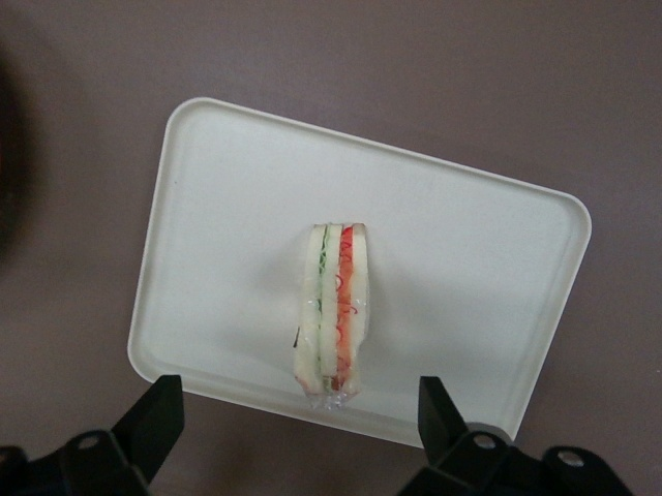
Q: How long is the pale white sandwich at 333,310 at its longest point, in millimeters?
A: about 150mm
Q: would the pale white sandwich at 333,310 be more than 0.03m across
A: yes
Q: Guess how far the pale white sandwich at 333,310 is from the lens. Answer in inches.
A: about 12in
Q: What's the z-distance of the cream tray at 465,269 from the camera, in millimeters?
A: about 363mm
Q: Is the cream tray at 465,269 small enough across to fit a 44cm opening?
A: yes
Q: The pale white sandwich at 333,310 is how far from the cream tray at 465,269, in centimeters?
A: about 13cm
